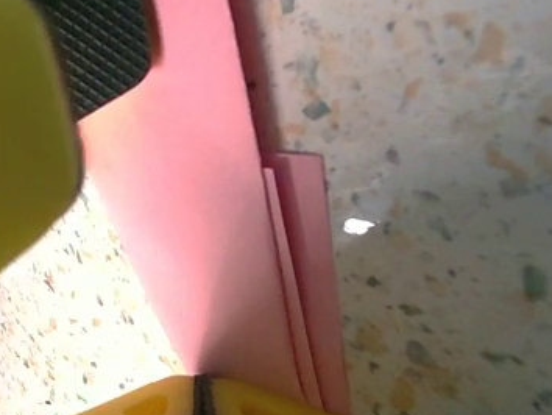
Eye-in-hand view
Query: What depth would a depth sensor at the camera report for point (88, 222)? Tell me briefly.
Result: Point (88, 222) sits about 10.8 centimeters away.
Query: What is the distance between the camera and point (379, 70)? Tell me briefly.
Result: Roughly 5.9 centimeters.
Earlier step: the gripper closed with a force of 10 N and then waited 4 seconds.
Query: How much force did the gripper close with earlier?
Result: The gripper closed with a force of 10 N.
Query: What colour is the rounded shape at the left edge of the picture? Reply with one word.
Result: Yellow
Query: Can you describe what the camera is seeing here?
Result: Flat pink pieces, some thin and strip-like, lie over a pale speckled surface. Yellow parts show at the left and bottom edges, with a dark textured pad at the top left. The view is close-up and a bit blurry, and the lower left is brightly lit.
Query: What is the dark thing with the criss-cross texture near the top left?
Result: A textured black pad, probably a grip.
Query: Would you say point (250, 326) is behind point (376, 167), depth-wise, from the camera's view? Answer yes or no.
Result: Yes
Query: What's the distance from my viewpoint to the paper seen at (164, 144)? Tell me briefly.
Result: Close to 8.4 centimeters.
